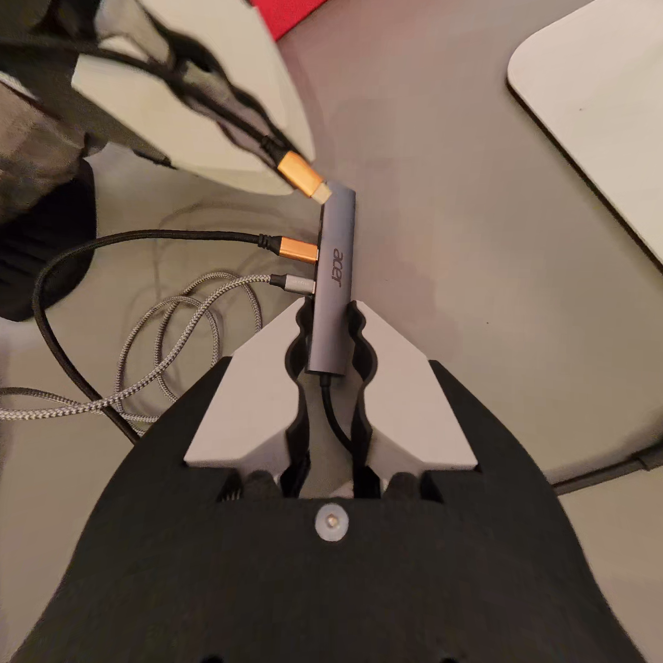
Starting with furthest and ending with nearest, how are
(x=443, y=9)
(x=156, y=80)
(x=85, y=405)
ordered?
(x=443, y=9)
(x=85, y=405)
(x=156, y=80)

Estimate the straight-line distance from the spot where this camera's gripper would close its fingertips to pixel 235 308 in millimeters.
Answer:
79

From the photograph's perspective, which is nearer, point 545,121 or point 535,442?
point 535,442

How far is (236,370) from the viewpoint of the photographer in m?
0.089

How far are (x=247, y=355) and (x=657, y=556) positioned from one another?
16.5 cm

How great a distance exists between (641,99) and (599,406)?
15.7cm

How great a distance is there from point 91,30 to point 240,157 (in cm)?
6.9

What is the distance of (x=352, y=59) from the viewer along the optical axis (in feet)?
0.728

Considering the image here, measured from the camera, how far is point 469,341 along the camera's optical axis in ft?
0.464

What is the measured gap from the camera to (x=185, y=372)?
0.634ft

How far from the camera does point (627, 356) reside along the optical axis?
119mm

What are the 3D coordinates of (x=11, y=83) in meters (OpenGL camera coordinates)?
(-0.201, 0.156, -0.175)

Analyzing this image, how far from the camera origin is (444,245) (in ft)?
0.520

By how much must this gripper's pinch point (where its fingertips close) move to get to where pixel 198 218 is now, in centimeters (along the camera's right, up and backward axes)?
(-11.0, 7.8, -7.8)

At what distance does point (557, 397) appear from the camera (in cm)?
12.4

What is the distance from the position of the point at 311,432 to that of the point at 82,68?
18.7cm

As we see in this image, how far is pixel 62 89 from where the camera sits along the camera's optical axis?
0.111 m

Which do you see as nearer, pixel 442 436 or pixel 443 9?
pixel 442 436

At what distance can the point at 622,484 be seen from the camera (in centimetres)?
11.0

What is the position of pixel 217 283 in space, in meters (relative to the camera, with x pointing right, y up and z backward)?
(-0.085, 0.035, -0.206)

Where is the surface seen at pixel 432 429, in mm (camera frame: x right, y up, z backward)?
(26, -25, -71)

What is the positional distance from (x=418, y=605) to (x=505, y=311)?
0.439 ft

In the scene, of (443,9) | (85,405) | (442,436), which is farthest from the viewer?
(443,9)

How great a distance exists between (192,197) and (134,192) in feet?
0.261

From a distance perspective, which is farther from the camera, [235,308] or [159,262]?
[159,262]

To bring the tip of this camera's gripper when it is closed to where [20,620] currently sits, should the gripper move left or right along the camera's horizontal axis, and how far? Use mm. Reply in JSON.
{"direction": "left", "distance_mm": 204}

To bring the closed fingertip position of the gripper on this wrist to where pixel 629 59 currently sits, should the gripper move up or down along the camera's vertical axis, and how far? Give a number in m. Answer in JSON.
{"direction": "up", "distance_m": 0.130}
